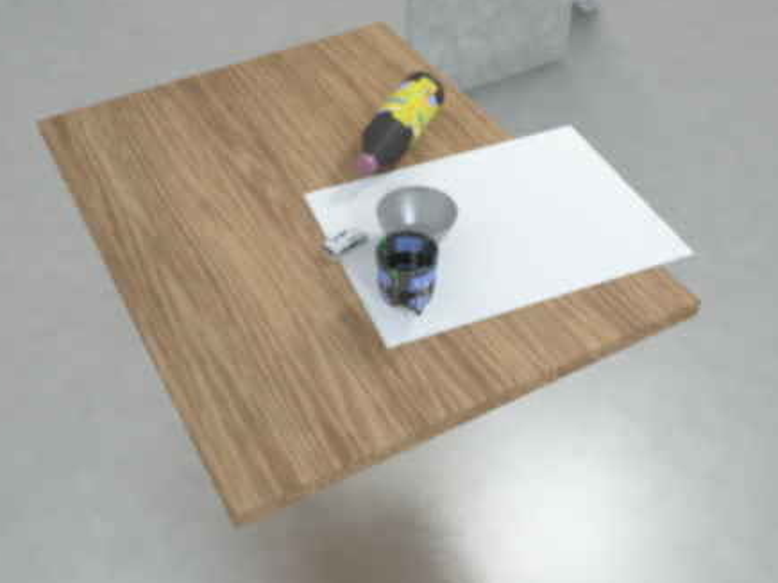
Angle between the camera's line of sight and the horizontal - 44 deg
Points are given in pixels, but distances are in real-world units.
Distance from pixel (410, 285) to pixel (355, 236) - 15.0cm
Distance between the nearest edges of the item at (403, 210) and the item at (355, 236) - 2.5cm
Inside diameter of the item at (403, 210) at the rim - 10.8cm
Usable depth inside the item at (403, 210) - 4.6cm
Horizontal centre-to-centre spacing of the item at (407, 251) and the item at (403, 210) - 9.8cm
